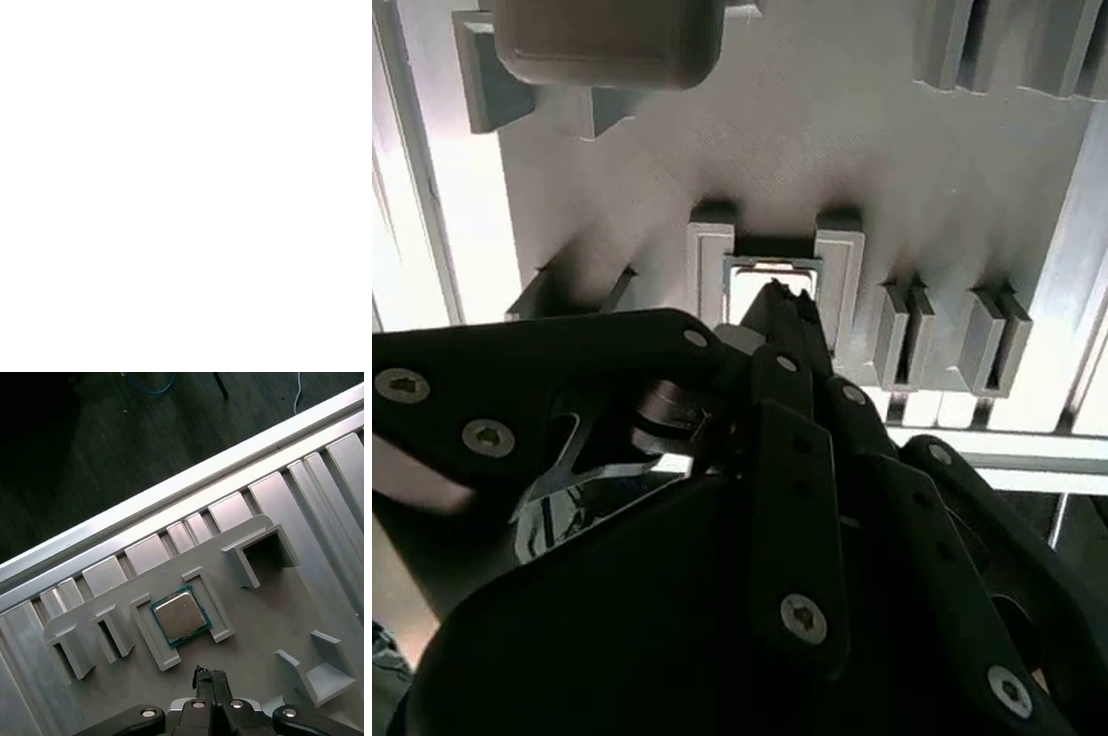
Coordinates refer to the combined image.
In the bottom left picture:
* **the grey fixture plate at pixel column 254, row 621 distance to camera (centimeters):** 24
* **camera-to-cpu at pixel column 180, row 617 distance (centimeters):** 23
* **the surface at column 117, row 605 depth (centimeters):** 24
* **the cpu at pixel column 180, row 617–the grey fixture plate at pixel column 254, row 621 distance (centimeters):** 6
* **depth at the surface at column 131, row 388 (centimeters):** 113
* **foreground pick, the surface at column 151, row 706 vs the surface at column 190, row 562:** surface at column 151, row 706
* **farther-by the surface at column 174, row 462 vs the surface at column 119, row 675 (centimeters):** 86
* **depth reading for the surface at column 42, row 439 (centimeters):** 111
